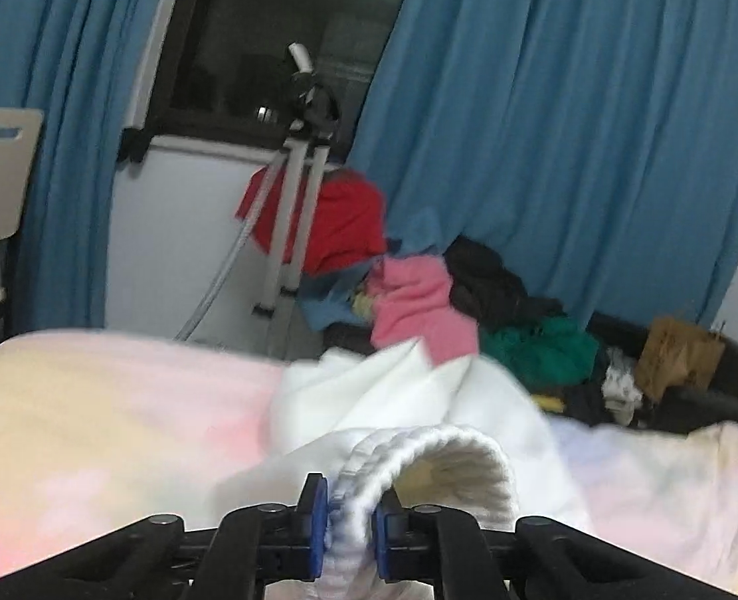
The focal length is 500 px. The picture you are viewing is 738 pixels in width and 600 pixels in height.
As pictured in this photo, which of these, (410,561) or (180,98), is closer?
(410,561)

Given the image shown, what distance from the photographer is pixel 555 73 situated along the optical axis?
153.1 cm

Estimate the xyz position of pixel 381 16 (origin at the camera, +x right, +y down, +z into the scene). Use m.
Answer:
(0.055, -1.030, 1.600)

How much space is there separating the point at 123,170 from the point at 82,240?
29.3 cm

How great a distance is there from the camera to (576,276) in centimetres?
171.0

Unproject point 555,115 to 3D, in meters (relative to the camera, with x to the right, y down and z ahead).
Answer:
(0.637, -0.647, 1.556)

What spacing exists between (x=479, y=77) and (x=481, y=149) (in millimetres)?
254

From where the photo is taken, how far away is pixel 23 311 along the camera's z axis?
1.55 meters

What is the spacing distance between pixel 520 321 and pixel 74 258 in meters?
1.54

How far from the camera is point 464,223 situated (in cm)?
167.2

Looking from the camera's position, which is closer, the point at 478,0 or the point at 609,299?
the point at 478,0

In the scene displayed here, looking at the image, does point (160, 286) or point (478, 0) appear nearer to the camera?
point (478, 0)

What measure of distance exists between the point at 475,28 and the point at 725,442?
1.41 m

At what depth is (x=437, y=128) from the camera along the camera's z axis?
1564 millimetres

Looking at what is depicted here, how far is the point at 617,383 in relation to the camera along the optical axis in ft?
4.57

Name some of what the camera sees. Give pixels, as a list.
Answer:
- white garment (412, 410)

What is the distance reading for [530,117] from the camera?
1583mm

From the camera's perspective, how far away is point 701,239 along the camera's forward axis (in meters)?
1.66
